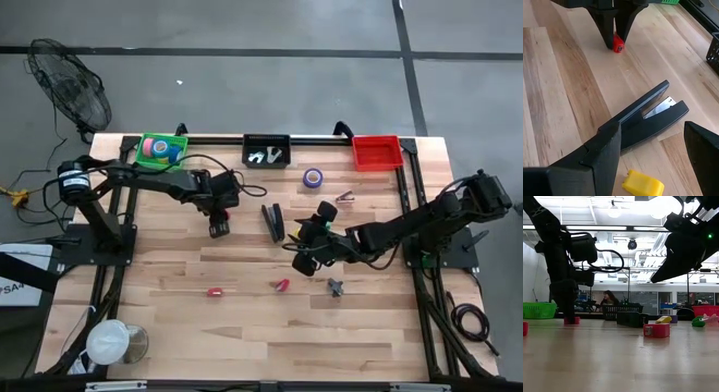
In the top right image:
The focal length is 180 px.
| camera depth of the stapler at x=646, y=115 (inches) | 8.4 |
